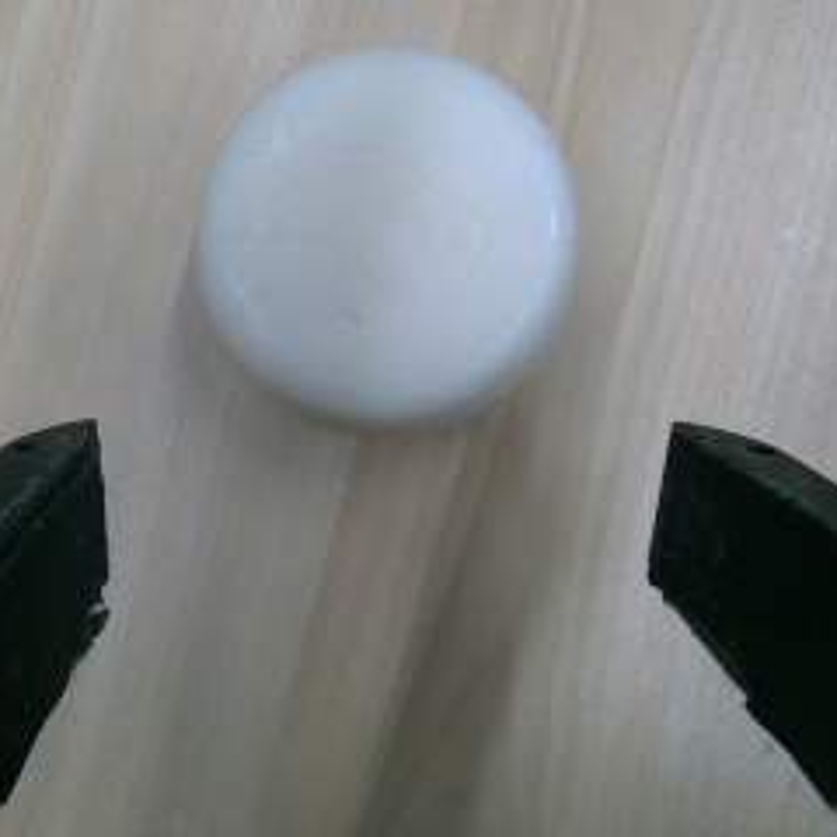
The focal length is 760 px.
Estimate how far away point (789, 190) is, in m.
0.14
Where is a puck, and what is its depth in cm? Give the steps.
Location: (388, 235)
Endpoints: (303, 406), (473, 66)
Apparent size = √((473 - 303)² + (406 - 66)²) = 380 px
Real size ≈ 6.3 cm
Depth = focal length × real size / apparent size = 760 × 6.3 / 380 = 12.6 cm
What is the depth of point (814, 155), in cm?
14.4
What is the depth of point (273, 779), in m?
0.16
